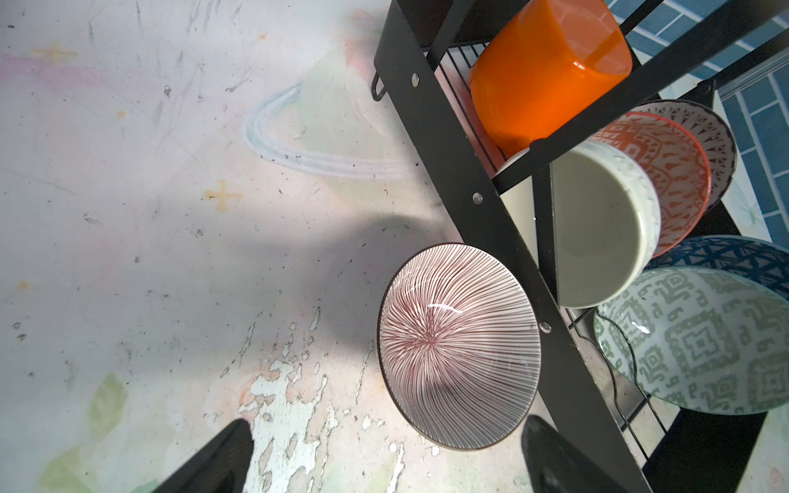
the plain orange rounded-square bowl at x=554, y=60 distance from fingertips (inches) = 9.4
planar fingertip move to the plain cream bowl at x=606, y=206 (inches) = right 5.1 and up 1.8
distance from fingertips to the brown-and-white patterned bowl at x=458, y=332 (inches) = 5.3
forward distance from the jaw tips along the approach axis to the plain cream bowl at x=606, y=206 (inches) = 3.7
